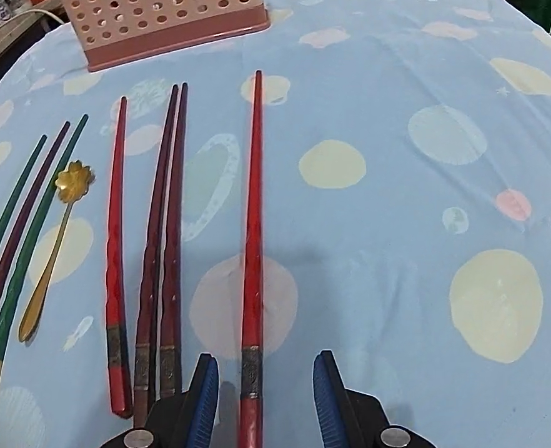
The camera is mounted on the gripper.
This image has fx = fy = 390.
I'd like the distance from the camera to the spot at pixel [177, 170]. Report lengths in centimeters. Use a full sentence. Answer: From the lens, the spot at pixel [177, 170] is about 21.2 cm away.
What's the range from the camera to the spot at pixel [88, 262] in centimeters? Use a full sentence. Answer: From the lens, the spot at pixel [88, 262] is about 18.5 cm away.
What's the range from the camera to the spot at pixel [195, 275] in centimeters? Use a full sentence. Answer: In camera coordinates, the spot at pixel [195, 275] has a depth of 16.9 cm.
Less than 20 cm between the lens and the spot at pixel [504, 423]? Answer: yes
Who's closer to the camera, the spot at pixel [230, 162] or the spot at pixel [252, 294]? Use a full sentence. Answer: When the spot at pixel [230, 162] and the spot at pixel [252, 294] are compared by distance to the camera, the closer is the spot at pixel [252, 294].
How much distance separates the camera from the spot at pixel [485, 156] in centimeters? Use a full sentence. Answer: The camera sees the spot at pixel [485, 156] at a depth of 18.6 cm.
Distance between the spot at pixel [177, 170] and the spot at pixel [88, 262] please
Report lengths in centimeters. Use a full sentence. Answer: The distance separating the spot at pixel [177, 170] and the spot at pixel [88, 262] is roughly 7.1 cm.
